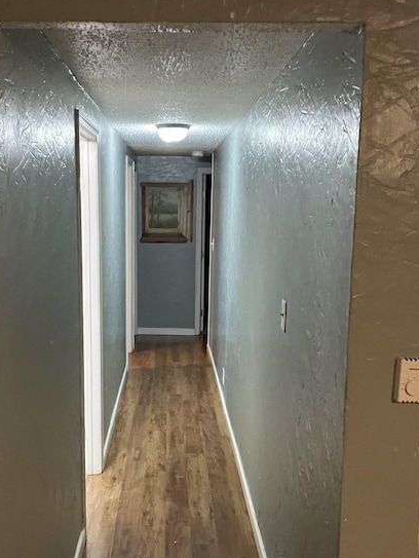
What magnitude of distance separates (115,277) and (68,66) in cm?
243

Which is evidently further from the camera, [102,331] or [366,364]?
[102,331]

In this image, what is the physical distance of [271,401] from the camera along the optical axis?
8.37 feet

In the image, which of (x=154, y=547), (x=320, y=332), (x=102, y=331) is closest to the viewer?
(x=320, y=332)

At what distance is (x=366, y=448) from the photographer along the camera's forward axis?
1.54 meters

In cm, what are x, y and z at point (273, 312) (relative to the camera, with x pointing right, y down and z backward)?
(26, 14, -258)

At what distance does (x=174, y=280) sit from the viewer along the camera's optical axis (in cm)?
740

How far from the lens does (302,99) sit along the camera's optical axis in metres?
2.05

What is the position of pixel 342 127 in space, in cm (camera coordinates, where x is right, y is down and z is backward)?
(32, -37, -161)

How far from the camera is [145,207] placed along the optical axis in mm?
7294

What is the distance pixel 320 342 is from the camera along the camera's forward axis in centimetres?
177

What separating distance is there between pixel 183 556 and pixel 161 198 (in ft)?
16.6

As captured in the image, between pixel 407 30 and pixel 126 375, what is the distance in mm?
4577

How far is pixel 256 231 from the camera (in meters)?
3.17

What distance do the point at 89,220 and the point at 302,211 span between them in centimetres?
165

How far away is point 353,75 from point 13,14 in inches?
30.7

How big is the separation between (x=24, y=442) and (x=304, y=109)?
1303 millimetres

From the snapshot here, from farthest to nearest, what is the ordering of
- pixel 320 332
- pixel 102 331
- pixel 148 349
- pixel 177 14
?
pixel 148 349
pixel 102 331
pixel 320 332
pixel 177 14

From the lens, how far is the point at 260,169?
3.00 meters

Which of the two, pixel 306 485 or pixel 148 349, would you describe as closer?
pixel 306 485

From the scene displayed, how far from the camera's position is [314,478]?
182 centimetres

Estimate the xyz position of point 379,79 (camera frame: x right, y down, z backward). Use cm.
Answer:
(37, -44, -146)

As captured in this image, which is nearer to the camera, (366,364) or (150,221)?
(366,364)
